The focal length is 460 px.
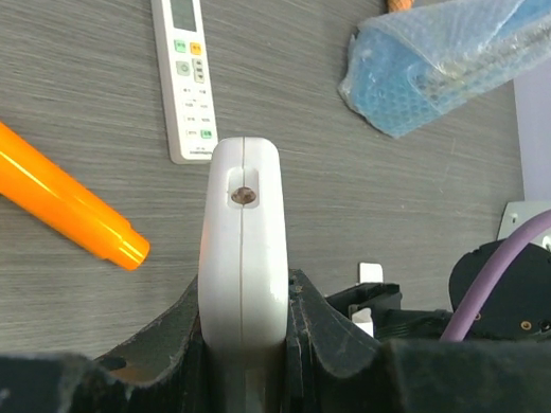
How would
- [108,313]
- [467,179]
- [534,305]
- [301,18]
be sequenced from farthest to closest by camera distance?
[467,179] → [301,18] → [108,313] → [534,305]

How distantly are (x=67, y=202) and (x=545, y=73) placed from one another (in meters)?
0.86

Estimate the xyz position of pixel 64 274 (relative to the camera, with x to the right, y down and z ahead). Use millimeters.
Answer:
(-140, 45, 296)

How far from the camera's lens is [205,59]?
37.0 cm

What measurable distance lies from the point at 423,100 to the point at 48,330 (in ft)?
1.34

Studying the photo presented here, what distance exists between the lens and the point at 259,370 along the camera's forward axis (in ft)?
0.29

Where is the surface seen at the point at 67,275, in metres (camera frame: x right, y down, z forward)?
(-0.138, 0.046, 0.297)

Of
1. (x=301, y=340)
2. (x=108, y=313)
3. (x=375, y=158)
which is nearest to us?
(x=301, y=340)

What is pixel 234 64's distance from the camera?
1.362 feet

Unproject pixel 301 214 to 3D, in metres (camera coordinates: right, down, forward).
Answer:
(0.025, 0.008, 0.446)

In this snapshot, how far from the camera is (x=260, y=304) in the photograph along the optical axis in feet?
0.27

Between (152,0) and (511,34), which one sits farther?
(511,34)

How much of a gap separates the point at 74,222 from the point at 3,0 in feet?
0.51

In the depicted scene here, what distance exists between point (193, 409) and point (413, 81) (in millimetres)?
446

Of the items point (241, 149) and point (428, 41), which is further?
point (428, 41)

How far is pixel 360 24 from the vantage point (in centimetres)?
53.2

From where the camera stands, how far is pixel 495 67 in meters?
0.44

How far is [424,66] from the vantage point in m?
0.46

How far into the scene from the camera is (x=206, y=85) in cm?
36.7

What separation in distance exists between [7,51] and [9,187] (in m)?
0.10

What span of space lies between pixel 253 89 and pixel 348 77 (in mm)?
131

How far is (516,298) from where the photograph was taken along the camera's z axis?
225 mm

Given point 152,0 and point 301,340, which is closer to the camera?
point 301,340
